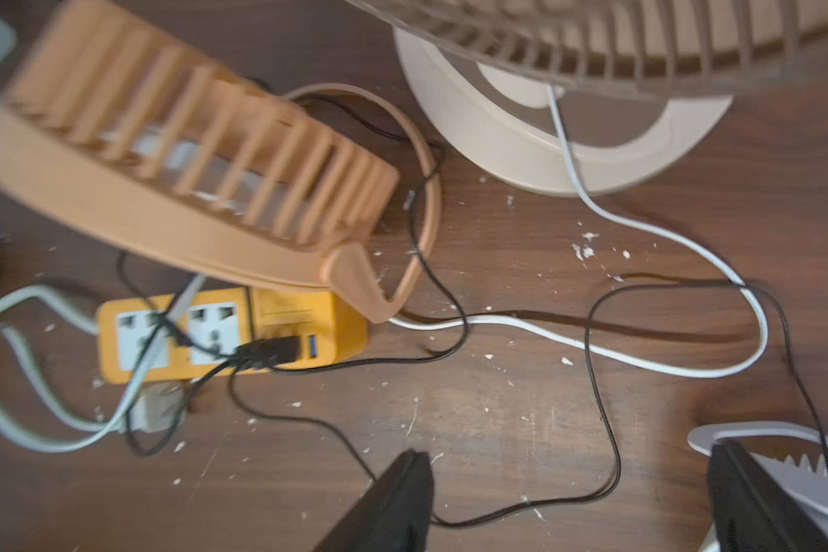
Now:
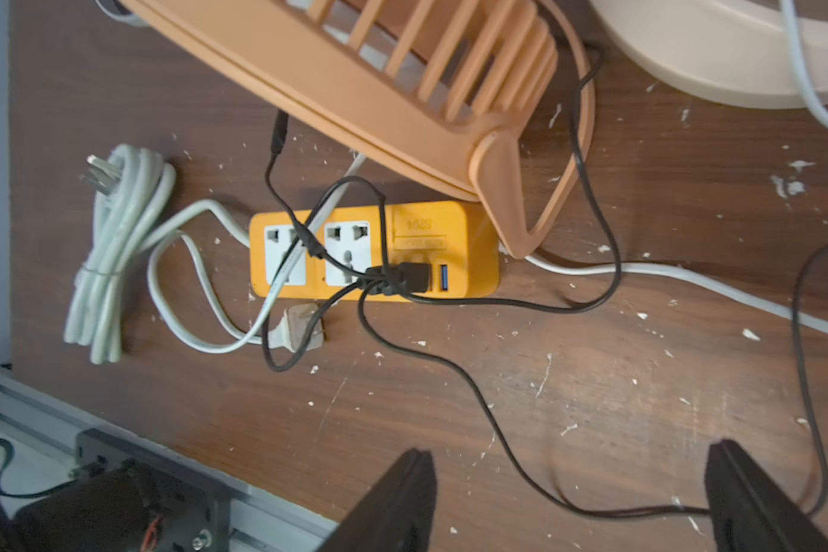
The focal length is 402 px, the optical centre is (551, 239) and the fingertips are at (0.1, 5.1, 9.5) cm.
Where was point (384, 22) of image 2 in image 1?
[246, 178]
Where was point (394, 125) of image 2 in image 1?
[252, 256]
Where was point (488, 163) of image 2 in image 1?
[338, 267]
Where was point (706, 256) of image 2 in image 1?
[532, 306]
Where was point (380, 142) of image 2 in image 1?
[242, 271]
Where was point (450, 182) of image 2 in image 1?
[305, 285]
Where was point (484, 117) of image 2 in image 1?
[332, 235]
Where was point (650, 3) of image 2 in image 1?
[472, 122]
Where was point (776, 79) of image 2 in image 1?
[562, 182]
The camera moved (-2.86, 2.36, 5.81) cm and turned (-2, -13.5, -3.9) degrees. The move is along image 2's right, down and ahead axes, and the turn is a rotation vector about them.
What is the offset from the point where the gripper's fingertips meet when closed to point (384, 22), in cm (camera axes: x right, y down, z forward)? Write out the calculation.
Same point in image 1: (246, 178)
Lens distortion: small
With the camera's turn undone = (246, 178) rotated by (2, 13.5, 3.9) degrees = (378, 157)
Shift in y = 157 - 22 = 135 px
Pixels from centre = 157 - 239 = -82 px
Depth = (focal length · move down - pixels from centre · move ahead) / shift = (402 · 2.36 - (-82) · 5.81) / 135 = (948.72 - (-476.42)) / 135 = 1425.14 / 135 = 10.6 cm
Right of the camera ≈ -4.4 cm
Down from the camera ≈ -5.4 cm
From the fingertips = (right, down, depth) - fingertips = (-4.4, -5.4, 10.6) - (0.1, 5.1, 9.5) = (-4.5, -10.5, 1.1) cm
Between the fingers? no
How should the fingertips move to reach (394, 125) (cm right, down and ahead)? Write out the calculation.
Same point in image 1: (252, 256)
Lens distortion: small, but non-square pixels can throw off triangulation
Depth ≈ 10.9 cm
Right of the camera ≈ -4.3 cm
Down from the camera ≈ -2.9 cm
From the fingertips = (right, down, depth) - fingertips = (-4.3, -2.9, 10.9) - (0.1, 5.1, 9.5) = (-4.4, -8.0, 1.4) cm
Between the fingers? no
